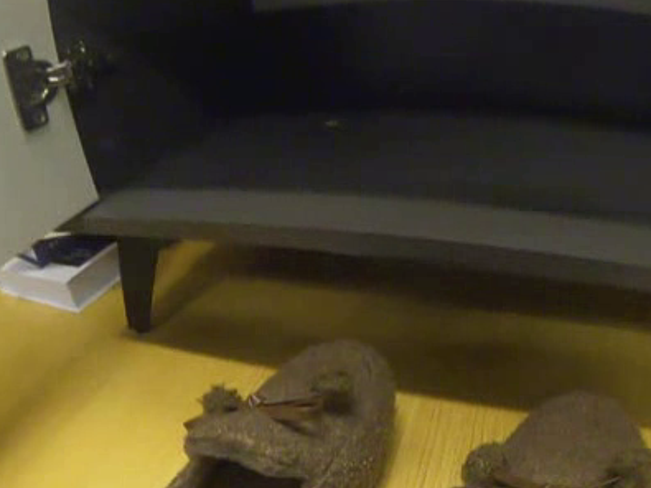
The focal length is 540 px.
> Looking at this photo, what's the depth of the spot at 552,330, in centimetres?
Around 32.7 cm
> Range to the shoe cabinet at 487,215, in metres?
Around 0.237 m
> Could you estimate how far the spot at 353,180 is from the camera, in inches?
Around 11.5 in
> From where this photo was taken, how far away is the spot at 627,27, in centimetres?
Around 36.3 cm
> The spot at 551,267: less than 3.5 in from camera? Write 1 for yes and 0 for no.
0
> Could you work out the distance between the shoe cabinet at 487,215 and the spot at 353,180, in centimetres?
Around 8.5 cm
